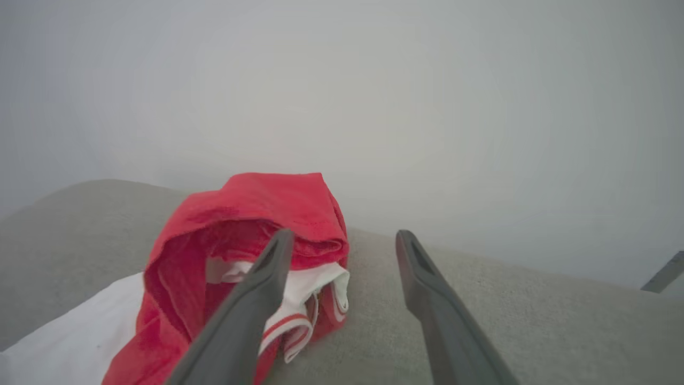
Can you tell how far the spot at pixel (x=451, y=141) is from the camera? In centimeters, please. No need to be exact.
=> 33
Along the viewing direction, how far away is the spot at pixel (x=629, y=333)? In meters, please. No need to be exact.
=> 0.20
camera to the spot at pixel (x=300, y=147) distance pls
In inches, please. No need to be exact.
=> 16
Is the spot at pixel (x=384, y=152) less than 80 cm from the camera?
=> Yes
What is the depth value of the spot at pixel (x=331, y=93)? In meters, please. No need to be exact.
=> 0.37
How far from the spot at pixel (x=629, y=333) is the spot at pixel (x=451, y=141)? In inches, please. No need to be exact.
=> 10
